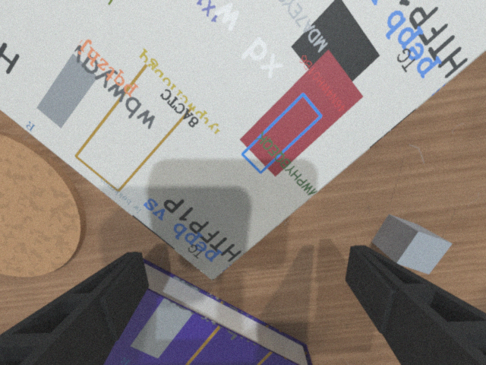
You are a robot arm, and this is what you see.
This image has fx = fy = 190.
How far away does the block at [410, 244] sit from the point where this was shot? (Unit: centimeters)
9.0

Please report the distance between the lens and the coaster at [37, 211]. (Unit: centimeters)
10.2

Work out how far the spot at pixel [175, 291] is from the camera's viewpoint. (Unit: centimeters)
11.0

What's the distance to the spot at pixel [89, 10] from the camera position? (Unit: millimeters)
54

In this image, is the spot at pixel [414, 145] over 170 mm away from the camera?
Nope.

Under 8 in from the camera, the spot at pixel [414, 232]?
Yep.

